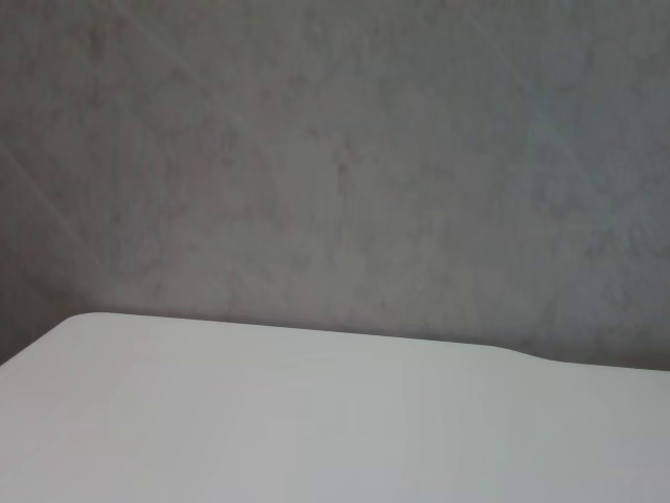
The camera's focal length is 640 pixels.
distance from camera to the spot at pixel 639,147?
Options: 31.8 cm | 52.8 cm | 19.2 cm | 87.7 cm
52.8 cm
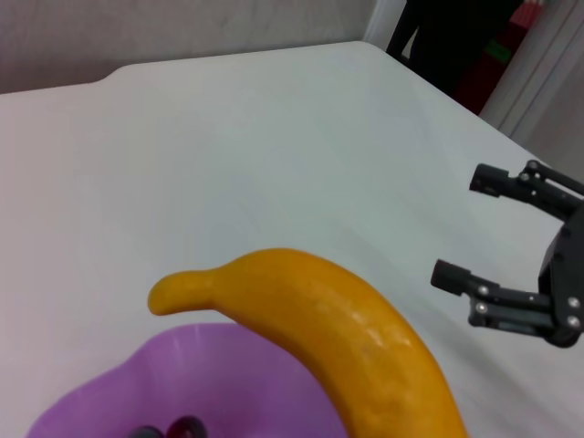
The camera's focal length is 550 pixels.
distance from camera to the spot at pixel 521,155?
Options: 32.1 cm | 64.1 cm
64.1 cm
